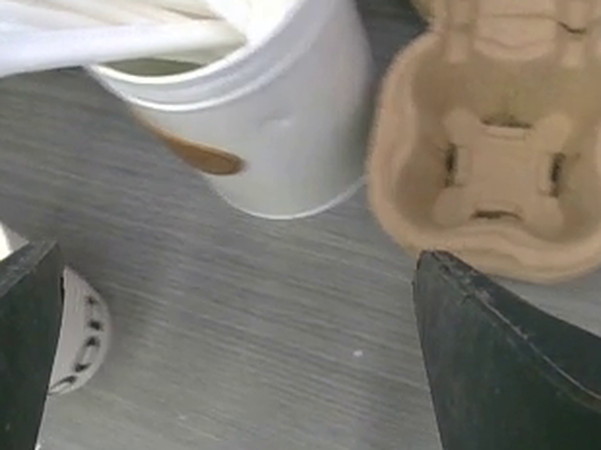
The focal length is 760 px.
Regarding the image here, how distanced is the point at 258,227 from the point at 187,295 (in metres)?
0.051

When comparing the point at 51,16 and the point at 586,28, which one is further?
the point at 586,28

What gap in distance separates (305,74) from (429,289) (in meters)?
0.158

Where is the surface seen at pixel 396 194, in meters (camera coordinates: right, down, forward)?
(0.039, -0.013, 0.315)

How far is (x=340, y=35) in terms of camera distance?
0.949 feet

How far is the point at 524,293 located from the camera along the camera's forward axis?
13.88 inches

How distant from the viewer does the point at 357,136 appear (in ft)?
1.153

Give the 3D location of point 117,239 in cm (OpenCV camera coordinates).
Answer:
(-10.0, 0.8, 41.1)

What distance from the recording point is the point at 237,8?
0.912 ft

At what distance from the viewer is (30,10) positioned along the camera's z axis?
23.6 cm

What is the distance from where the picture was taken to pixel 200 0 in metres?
0.284

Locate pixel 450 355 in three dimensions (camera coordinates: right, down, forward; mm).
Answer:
(24, 21, 127)

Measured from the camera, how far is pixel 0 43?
8.65 inches

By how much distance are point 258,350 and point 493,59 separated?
174mm

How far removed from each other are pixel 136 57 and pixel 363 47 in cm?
10.5

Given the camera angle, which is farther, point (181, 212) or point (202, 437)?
point (181, 212)

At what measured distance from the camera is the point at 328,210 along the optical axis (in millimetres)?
387

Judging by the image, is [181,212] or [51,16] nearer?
[51,16]

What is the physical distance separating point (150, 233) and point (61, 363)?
0.284 feet

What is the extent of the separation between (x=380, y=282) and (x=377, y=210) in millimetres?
64

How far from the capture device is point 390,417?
1.151 ft

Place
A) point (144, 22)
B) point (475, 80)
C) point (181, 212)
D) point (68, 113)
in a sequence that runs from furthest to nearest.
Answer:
point (68, 113) > point (181, 212) > point (475, 80) > point (144, 22)

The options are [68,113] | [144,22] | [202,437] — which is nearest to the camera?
[144,22]
